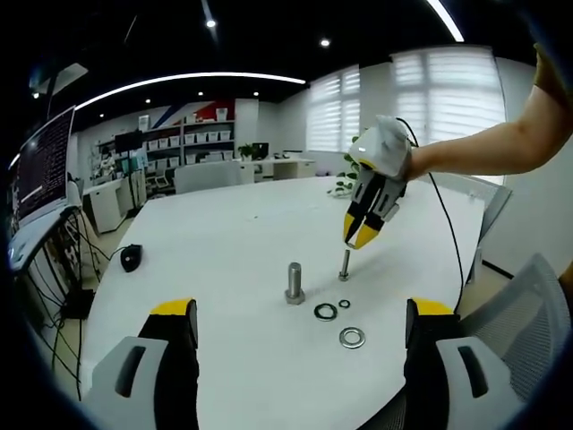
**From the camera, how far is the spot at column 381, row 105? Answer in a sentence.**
In camera coordinates, the spot at column 381, row 105 has a depth of 226 centimeters.

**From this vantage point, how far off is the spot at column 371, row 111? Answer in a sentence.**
Along the camera's viewing axis, the spot at column 371, row 111 is 246 centimeters out.

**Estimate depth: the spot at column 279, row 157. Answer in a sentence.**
The spot at column 279, row 157 sits 369 centimeters from the camera.

